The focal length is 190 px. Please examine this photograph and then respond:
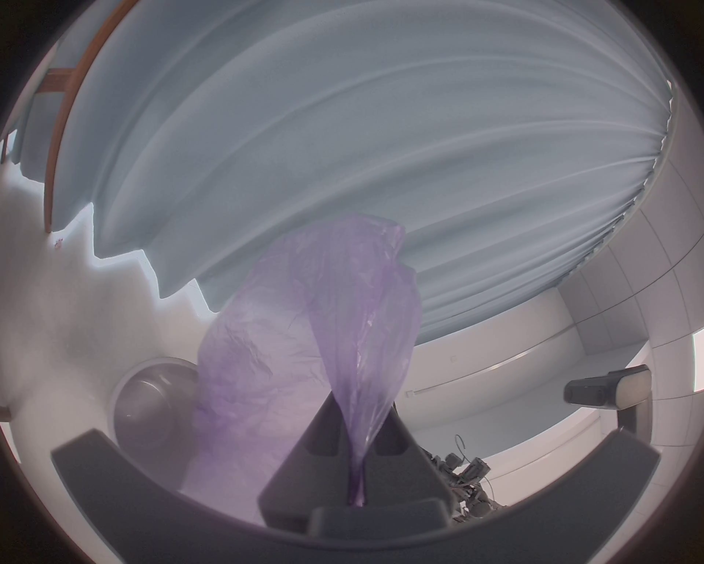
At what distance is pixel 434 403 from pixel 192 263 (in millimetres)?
2413

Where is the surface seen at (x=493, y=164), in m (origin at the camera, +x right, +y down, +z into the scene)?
(0.317, -0.267, 0.323)

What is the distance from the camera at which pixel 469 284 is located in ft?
2.756

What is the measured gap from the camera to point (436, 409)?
1.792 metres

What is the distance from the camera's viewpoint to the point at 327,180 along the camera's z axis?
0.268 meters

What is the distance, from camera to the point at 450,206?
374 mm

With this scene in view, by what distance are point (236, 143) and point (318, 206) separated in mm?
213

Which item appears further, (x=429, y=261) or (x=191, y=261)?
(x=429, y=261)

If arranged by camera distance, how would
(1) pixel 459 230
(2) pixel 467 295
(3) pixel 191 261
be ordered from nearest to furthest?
1. (3) pixel 191 261
2. (1) pixel 459 230
3. (2) pixel 467 295

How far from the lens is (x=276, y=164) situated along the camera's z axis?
0.273m

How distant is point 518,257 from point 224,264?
1.149 meters

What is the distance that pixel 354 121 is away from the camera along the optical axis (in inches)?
9.47

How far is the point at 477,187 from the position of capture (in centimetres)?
34.8

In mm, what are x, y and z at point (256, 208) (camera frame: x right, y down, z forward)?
(-164, -129, 292)

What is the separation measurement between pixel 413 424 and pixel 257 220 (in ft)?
7.970

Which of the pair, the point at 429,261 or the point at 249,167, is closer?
the point at 249,167

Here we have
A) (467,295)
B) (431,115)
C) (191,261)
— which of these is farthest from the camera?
(467,295)

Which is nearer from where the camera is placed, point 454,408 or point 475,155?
point 475,155

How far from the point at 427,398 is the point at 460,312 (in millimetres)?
1243

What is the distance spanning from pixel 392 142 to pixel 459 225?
0.359m

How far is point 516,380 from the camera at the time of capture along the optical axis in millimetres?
1579

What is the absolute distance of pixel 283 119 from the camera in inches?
9.61

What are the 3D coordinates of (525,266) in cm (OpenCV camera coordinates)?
(94.4, -9.1, 81.0)
